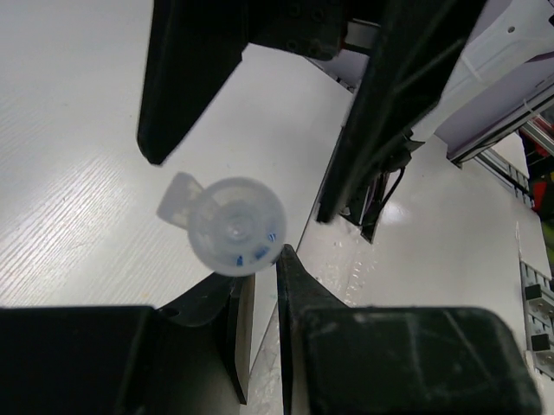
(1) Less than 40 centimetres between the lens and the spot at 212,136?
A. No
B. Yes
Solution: A
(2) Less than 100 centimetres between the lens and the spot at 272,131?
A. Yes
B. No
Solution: A
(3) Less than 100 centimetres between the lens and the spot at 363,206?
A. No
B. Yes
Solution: B
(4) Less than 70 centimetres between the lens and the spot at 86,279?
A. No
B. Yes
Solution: B
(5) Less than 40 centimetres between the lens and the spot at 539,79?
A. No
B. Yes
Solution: A
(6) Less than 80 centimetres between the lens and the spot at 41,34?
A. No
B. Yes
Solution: B
